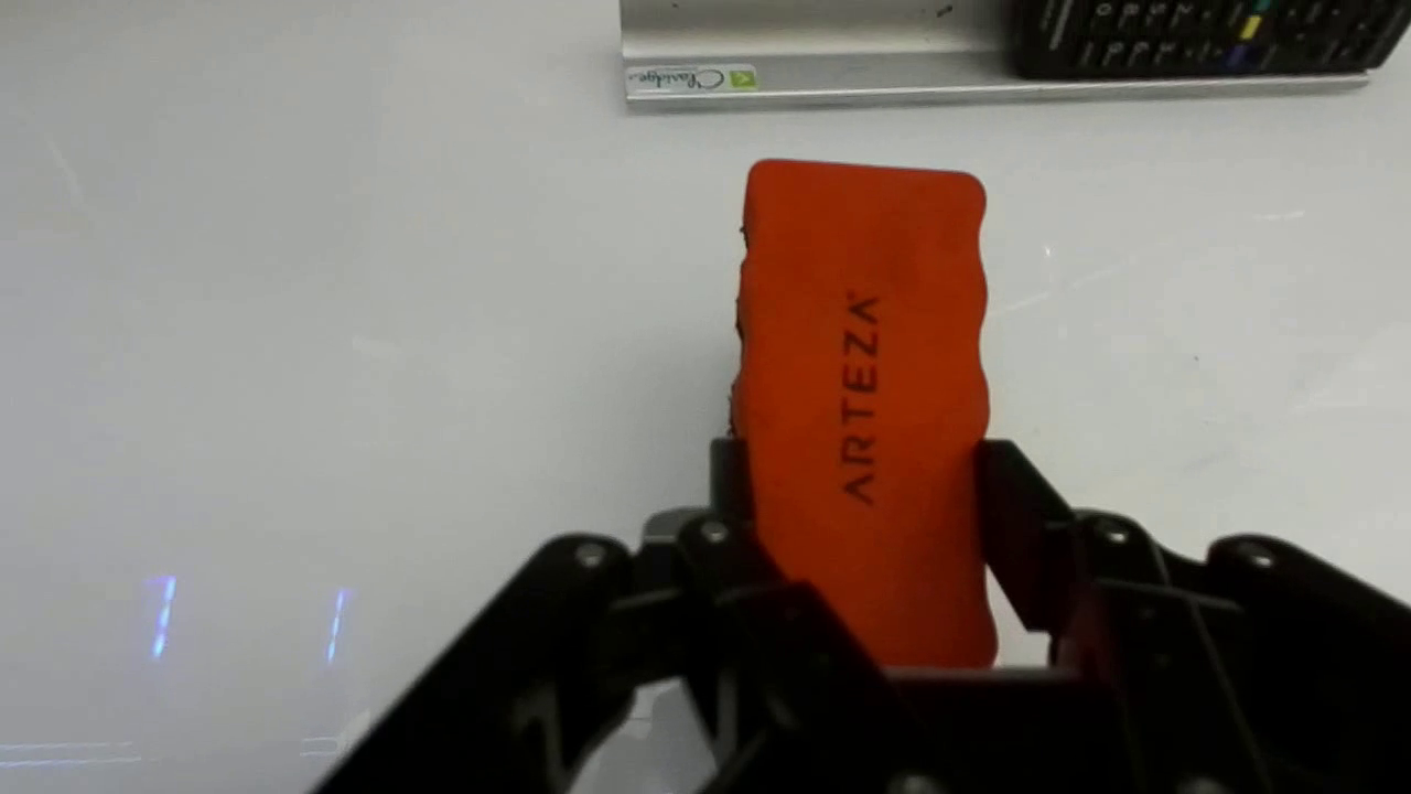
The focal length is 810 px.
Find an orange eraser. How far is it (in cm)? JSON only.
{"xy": [865, 274], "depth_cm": 17.0}
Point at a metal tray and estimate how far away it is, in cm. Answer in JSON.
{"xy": [828, 78], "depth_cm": 31.3}
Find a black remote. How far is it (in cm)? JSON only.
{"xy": [1202, 40], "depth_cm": 31.4}
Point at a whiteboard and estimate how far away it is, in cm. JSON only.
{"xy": [331, 386], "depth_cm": 24.8}
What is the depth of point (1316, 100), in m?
0.341
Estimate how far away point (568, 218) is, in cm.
28.5
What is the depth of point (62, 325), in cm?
24.6
